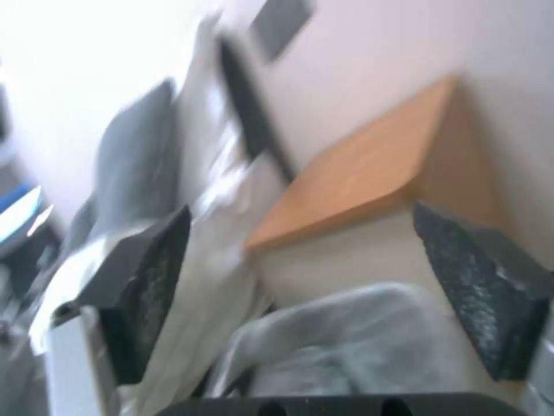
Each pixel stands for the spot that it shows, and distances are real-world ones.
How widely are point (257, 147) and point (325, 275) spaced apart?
0.424 meters

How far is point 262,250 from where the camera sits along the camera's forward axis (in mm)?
597

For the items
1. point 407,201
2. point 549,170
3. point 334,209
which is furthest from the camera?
point 549,170

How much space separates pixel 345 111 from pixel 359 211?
1.220 feet

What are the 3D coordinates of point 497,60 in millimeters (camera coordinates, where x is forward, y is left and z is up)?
(496, -396, 200)

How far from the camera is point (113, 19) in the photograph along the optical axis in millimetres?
1114

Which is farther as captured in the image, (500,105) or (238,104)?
(238,104)

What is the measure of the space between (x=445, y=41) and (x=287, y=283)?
472 millimetres

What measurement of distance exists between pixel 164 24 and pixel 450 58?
876mm

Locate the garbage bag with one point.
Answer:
(346,334)

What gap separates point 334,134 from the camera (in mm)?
757

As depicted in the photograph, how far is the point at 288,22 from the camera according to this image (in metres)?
0.700

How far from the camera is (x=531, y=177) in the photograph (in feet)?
1.762

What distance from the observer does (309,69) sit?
0.723 metres

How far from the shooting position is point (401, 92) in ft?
2.016

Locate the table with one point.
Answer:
(370, 173)

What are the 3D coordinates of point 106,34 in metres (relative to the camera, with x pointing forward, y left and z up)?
(1.187, 0.730, 0.559)

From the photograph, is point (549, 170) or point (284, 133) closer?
point (549, 170)

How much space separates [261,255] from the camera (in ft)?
2.005
